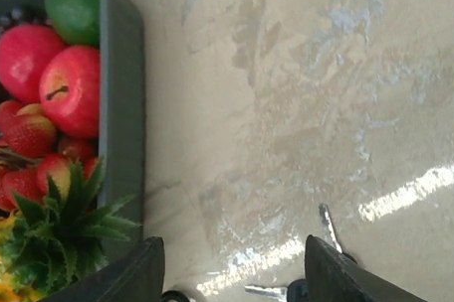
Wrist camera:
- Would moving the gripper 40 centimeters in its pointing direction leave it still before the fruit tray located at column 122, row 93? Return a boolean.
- False
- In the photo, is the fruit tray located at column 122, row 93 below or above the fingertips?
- The fruit tray located at column 122, row 93 appears above the fingertips in the photo.
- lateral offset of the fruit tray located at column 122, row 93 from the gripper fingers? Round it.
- Something like 9 centimeters left.
